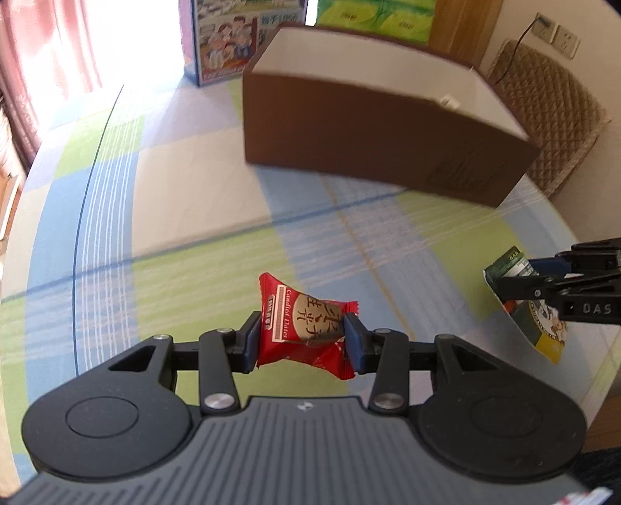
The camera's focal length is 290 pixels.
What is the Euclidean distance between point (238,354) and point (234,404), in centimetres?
Close to 3.9 cm.
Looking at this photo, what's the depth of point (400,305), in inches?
Estimated at 9.8 in.
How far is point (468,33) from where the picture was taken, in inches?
It's 24.7 in away.
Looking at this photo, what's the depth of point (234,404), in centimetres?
The depth is 6.0 cm.
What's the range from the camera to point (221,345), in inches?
About 3.6 in.
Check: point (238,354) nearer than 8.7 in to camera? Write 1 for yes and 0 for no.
1
